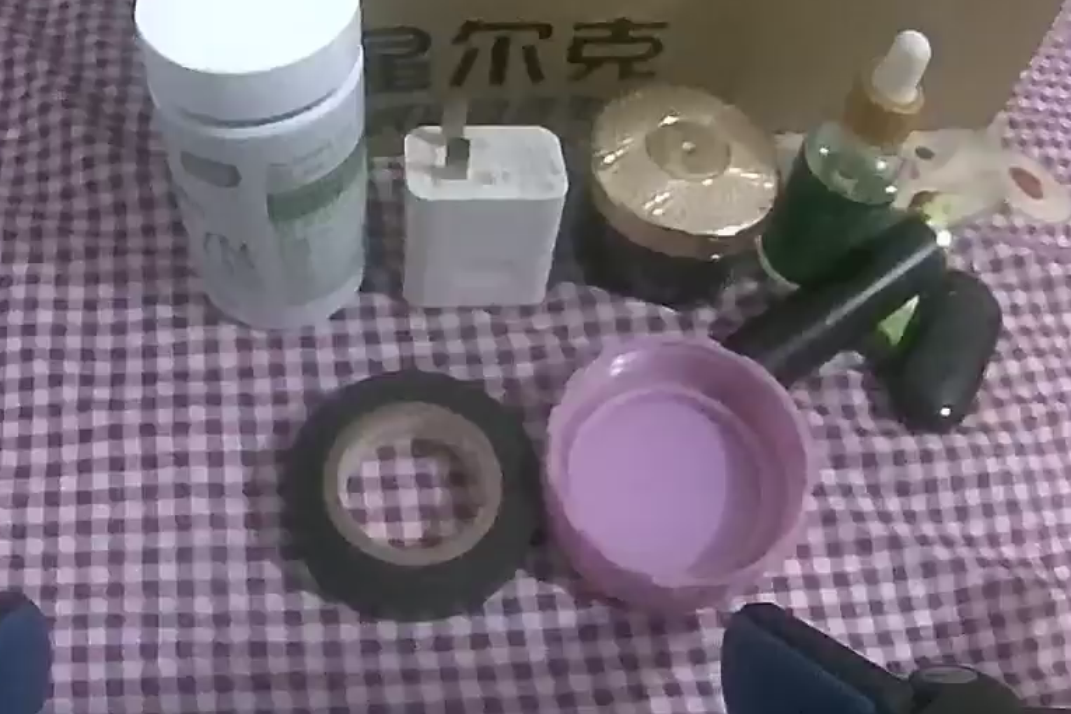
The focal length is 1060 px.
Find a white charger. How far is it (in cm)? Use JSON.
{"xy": [480, 216], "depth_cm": 27.1}
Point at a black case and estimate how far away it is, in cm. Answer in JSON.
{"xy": [949, 335], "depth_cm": 28.6}
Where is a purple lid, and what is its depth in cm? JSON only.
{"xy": [676, 490], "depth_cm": 27.1}
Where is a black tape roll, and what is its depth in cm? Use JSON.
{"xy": [412, 494], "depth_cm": 26.9}
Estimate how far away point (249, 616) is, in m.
0.256
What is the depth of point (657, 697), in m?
0.245
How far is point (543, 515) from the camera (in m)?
0.266
